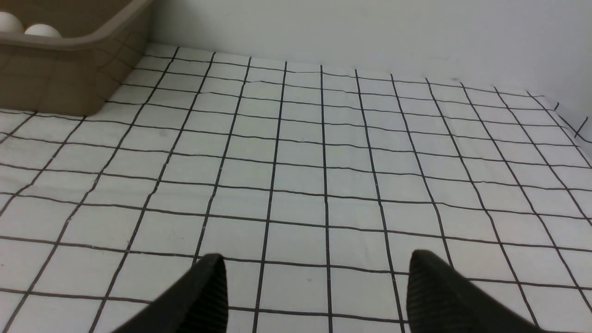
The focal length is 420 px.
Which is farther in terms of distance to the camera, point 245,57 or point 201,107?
point 245,57

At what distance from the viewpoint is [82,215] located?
316 millimetres

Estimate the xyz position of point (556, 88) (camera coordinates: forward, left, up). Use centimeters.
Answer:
(58.0, -34.6, 11.8)

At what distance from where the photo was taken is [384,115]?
0.48 meters

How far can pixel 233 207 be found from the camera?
1.121 feet

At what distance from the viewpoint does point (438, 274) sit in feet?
0.32

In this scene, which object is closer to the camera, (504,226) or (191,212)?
(191,212)

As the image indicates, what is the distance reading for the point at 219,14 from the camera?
53.9 centimetres

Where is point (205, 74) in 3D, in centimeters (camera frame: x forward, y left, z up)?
(51.6, 12.2, 12.2)

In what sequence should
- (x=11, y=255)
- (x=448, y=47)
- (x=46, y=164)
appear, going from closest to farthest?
(x=11, y=255) < (x=46, y=164) < (x=448, y=47)

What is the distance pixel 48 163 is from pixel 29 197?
4.4 centimetres

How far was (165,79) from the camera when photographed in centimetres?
49.4

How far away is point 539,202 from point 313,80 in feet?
0.95

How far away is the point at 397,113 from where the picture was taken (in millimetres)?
492

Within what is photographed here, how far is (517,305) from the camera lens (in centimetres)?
29.9

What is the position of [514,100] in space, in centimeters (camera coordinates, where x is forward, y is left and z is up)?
(55.1, -27.3, 9.7)

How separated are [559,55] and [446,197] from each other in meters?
0.32

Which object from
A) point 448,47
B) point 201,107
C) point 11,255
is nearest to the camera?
point 11,255

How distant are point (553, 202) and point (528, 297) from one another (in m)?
0.13

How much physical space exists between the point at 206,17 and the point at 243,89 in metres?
0.12

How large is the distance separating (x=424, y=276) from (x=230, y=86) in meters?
0.43

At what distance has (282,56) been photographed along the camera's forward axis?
1.866 ft

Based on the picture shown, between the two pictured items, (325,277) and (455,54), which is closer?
(325,277)
